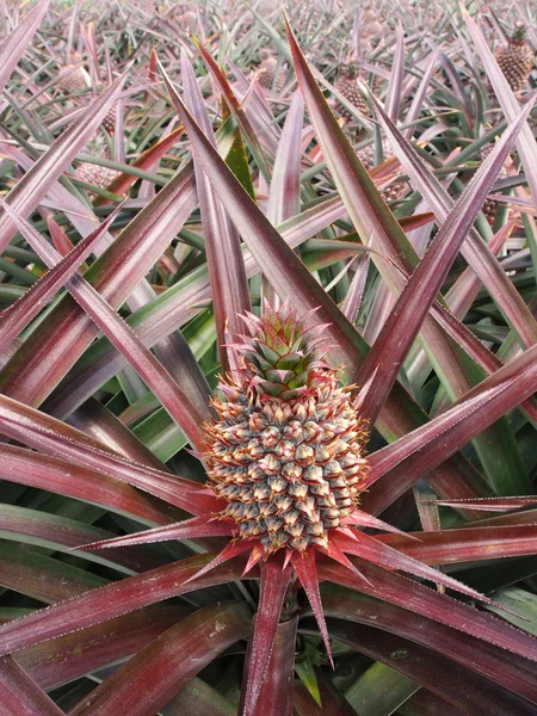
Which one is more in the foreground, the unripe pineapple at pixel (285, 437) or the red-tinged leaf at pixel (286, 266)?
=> unripe pineapple
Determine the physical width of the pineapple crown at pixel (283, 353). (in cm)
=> 6.2
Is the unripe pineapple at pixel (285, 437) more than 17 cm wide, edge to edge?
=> No.
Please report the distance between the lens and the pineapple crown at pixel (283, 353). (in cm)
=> 56.5
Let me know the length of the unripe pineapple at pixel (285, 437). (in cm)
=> 15.7
